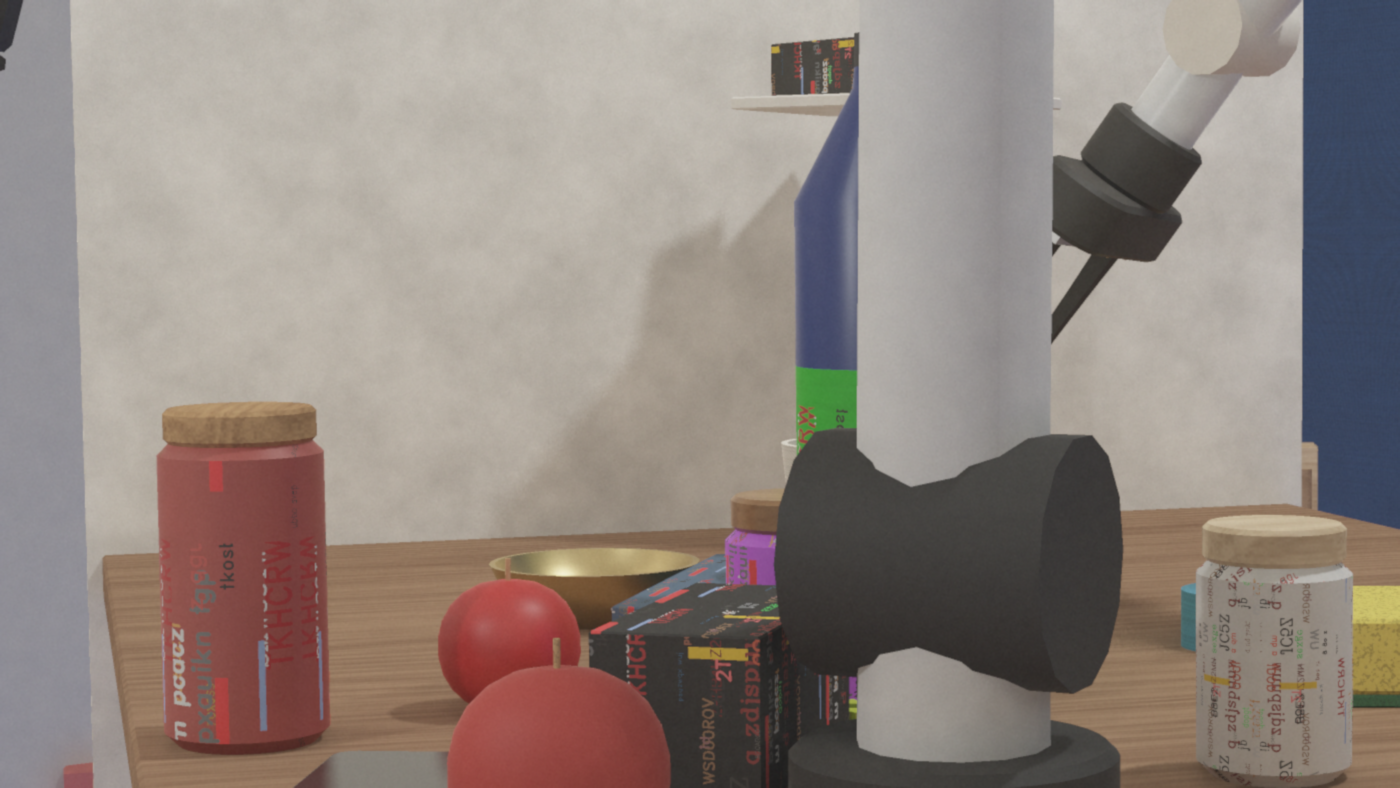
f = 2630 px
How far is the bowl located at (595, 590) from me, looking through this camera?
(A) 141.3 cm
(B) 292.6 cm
A
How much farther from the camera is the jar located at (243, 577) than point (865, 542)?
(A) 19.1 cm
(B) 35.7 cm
A
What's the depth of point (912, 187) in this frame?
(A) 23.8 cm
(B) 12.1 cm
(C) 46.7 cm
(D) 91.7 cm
D
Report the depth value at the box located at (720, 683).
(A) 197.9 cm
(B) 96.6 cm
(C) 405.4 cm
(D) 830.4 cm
B
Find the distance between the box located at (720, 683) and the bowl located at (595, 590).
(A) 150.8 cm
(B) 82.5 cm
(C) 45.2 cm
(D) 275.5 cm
C
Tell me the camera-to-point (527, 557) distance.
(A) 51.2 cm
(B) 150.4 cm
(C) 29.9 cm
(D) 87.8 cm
B
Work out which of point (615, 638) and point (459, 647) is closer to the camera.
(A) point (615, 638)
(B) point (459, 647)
A
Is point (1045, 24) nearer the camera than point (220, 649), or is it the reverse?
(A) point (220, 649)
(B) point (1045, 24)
B
